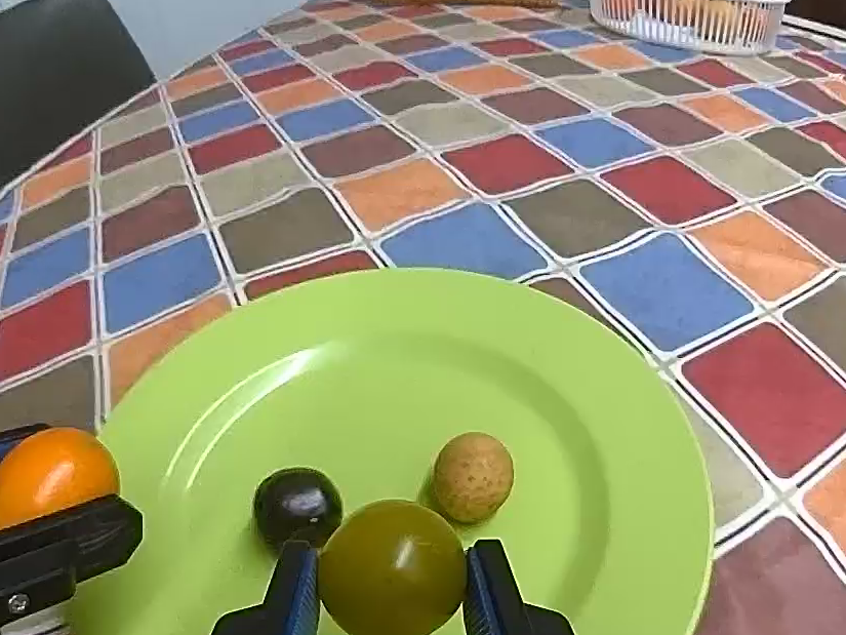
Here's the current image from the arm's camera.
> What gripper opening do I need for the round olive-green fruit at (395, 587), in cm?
2.9 centimeters
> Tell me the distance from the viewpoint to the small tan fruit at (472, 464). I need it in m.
0.193 meters
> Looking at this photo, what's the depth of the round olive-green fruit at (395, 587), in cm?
10.9 centimeters
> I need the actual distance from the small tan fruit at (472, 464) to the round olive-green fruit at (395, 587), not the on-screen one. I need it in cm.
8.8 centimeters
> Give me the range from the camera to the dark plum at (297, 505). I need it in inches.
7.5 inches
